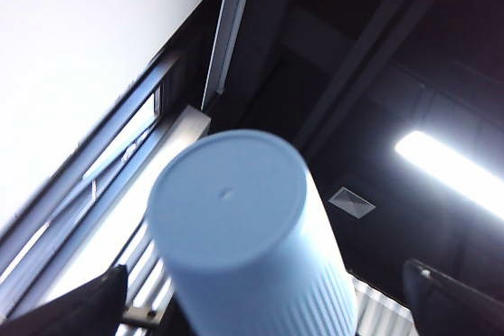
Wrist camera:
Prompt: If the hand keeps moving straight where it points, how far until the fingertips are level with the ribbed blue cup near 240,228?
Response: 0.7 cm.

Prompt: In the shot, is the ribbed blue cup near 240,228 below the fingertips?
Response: No.

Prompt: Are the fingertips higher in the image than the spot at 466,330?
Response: Yes.

